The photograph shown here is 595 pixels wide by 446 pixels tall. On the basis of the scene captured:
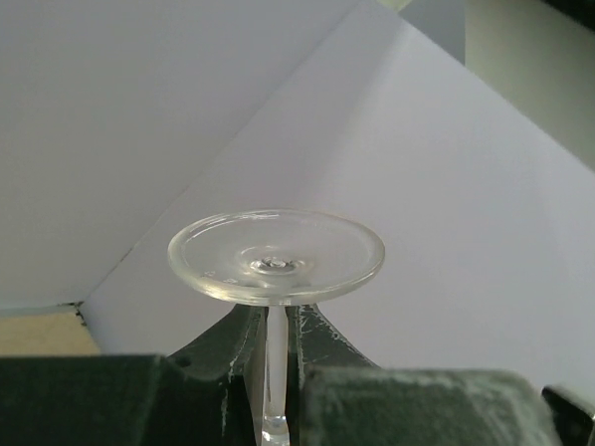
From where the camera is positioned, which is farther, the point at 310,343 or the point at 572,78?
the point at 572,78

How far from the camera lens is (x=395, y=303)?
2.274 feet

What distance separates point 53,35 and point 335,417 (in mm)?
578

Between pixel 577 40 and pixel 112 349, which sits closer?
pixel 112 349

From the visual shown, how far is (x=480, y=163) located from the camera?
674 millimetres

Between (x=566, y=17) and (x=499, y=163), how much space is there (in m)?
1.63

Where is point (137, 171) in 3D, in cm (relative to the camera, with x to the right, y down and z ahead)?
(-29.8, -9.6, 72.3)

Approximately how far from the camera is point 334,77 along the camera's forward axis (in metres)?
0.77

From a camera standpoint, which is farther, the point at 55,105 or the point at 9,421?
the point at 55,105

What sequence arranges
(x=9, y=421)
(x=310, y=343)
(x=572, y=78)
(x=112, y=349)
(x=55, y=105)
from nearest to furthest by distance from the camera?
(x=9, y=421)
(x=310, y=343)
(x=55, y=105)
(x=112, y=349)
(x=572, y=78)

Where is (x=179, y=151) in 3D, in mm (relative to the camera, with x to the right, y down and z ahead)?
(-231, -139, 759)

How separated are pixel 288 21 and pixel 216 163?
31.7cm

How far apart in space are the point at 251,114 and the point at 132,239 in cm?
37.9

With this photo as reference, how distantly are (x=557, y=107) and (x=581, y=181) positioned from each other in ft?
4.40

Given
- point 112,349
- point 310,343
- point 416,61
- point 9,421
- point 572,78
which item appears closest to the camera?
point 9,421

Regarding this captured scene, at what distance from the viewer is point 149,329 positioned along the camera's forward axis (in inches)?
32.73

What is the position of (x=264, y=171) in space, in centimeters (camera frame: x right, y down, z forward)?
(-6.8, -10.5, 79.7)

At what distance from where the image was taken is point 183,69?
0.62 meters

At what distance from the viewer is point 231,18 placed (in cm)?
61.3

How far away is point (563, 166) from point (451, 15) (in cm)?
62.4

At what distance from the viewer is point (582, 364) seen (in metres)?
0.60

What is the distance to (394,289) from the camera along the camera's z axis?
69.6 cm

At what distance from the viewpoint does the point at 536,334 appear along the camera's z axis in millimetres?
626
